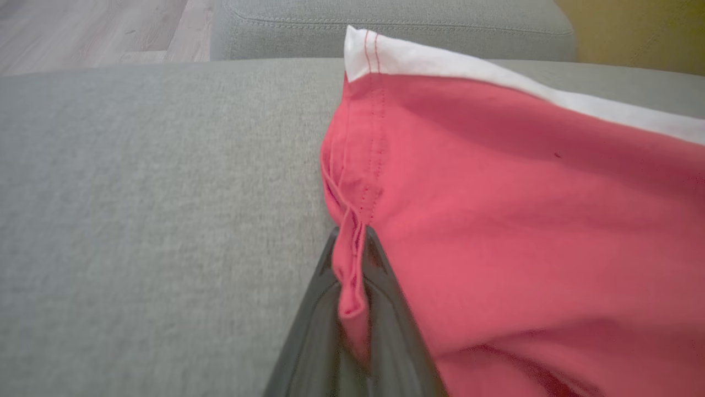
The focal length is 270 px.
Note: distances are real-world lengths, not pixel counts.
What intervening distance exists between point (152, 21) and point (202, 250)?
4.220 feet

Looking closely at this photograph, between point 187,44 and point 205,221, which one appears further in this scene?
point 187,44

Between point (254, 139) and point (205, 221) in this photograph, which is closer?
point (205, 221)

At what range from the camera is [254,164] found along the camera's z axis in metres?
0.12

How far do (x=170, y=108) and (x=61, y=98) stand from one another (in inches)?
2.87

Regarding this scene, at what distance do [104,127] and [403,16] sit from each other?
337 millimetres

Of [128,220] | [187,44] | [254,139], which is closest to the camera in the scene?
[128,220]

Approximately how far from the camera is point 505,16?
357 mm

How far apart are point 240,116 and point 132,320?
0.10m

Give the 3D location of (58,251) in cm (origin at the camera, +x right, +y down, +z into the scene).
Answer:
(-10.8, 1.5, 9.3)

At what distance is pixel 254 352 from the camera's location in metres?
0.08

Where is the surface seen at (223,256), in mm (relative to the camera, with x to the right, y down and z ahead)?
(-46, 16, 96)

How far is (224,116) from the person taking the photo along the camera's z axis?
14.2cm

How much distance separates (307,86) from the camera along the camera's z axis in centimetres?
16.4

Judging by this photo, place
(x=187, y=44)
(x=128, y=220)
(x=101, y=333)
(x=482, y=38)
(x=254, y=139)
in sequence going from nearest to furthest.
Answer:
(x=101, y=333) → (x=128, y=220) → (x=254, y=139) → (x=482, y=38) → (x=187, y=44)

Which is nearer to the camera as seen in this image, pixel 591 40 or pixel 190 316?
pixel 190 316

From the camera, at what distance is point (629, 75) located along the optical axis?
0.23m

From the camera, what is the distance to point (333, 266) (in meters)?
0.08

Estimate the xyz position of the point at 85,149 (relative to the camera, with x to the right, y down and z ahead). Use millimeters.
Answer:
(-128, -29, 123)

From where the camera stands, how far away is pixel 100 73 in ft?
0.55

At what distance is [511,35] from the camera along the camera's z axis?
1.186ft

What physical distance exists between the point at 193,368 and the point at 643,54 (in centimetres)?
64.2
